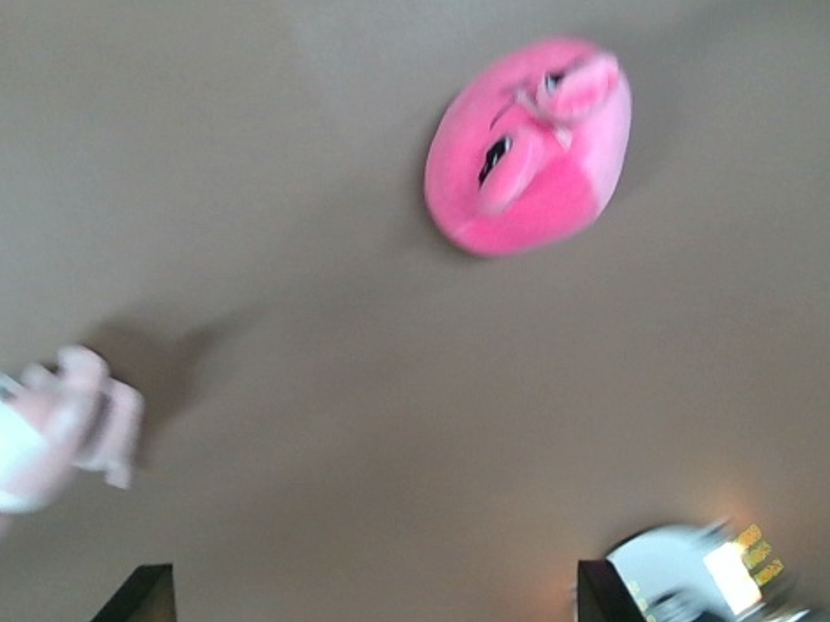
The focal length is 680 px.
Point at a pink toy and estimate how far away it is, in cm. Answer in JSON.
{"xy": [529, 143], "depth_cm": 47.1}
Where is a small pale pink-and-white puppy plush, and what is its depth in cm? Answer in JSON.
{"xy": [13, 439], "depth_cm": 54.8}
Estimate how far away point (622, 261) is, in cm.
67.1
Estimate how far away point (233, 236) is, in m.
0.650
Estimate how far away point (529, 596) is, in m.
0.805
